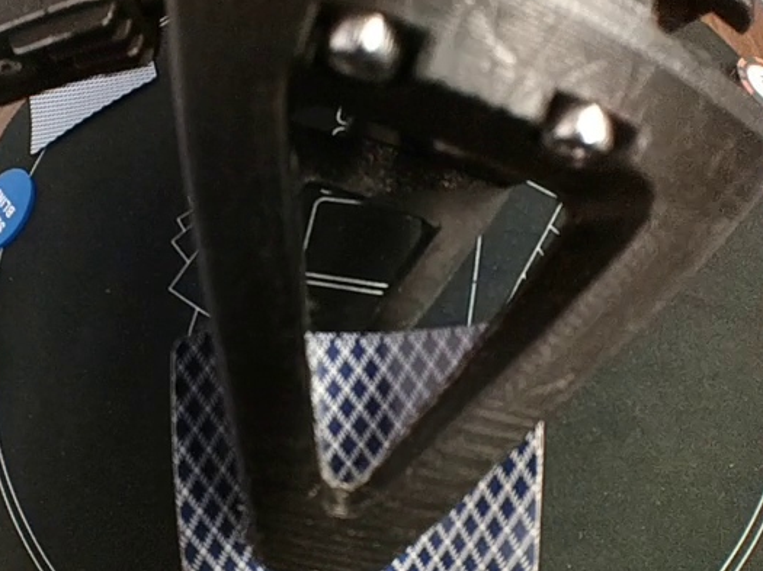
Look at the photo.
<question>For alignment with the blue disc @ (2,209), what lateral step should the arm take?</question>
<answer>19.3 centimetres left</answer>
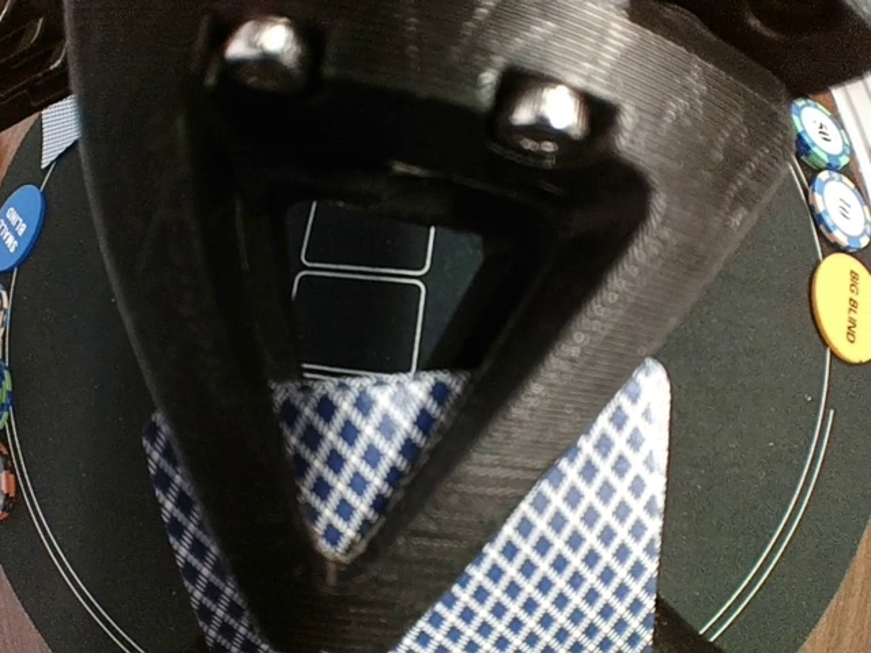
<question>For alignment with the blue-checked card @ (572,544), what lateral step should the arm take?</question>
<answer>1.5 centimetres right</answer>
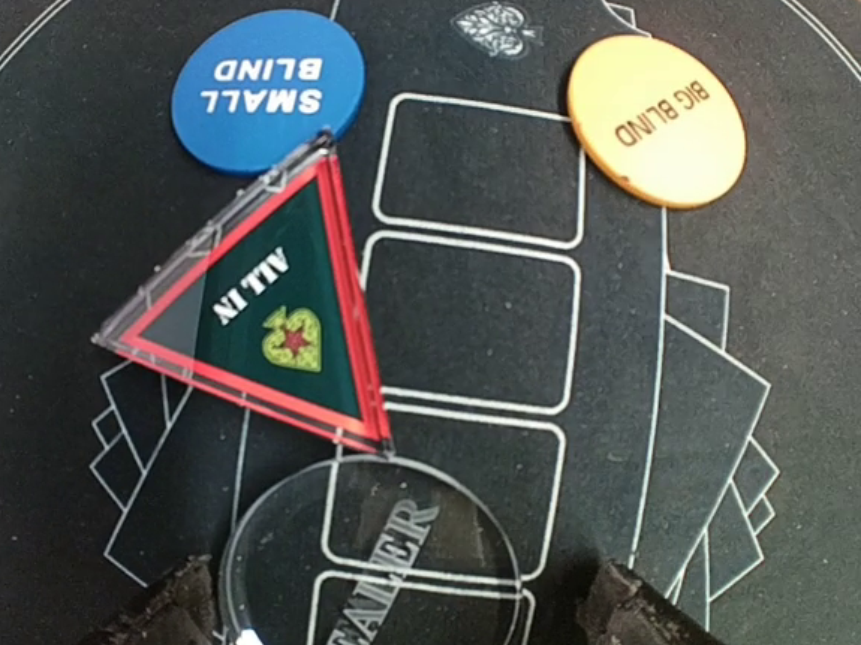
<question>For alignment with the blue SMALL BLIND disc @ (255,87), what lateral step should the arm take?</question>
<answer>3.6 centimetres left</answer>
